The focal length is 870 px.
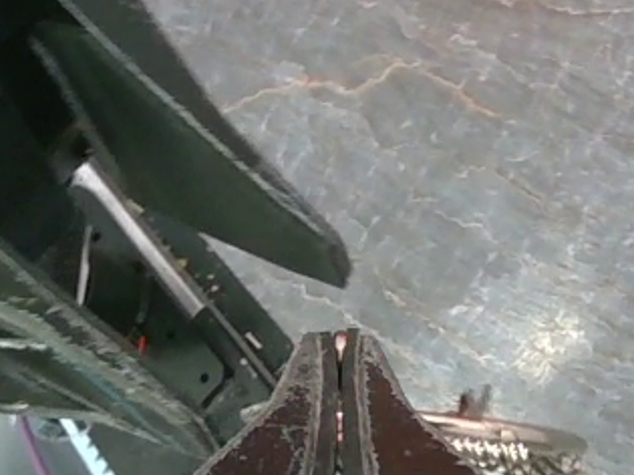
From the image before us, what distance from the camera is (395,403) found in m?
0.110

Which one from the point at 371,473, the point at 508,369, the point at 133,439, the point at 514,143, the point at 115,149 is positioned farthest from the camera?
the point at 133,439

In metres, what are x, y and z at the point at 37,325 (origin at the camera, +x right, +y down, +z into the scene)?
(-0.050, 0.016, 0.157)

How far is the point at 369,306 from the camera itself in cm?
51.3

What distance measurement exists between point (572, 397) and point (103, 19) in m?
0.346

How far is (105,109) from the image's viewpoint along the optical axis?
0.199 metres

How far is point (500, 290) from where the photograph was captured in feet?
1.576

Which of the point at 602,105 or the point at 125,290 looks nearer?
the point at 602,105

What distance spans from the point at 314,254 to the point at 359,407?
0.269 feet

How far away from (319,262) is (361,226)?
343 millimetres

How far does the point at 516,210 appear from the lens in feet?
1.607

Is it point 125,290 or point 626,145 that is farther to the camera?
point 125,290

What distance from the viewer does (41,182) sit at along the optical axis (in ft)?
0.698

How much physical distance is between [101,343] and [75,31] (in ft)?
0.219

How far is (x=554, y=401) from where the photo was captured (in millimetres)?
450

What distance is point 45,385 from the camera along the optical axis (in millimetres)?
184

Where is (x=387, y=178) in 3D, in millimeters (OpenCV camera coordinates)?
(44, -36, 532)

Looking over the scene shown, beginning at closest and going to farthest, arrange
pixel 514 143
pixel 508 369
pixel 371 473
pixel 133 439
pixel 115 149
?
pixel 371 473 → pixel 115 149 → pixel 508 369 → pixel 514 143 → pixel 133 439

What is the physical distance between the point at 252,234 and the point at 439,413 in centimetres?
29.3

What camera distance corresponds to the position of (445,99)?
20.83 inches

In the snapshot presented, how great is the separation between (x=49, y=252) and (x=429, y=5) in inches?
15.45

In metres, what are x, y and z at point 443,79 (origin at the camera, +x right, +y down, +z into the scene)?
(0.079, -0.097, 0.534)

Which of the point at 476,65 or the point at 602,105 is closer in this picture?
the point at 602,105
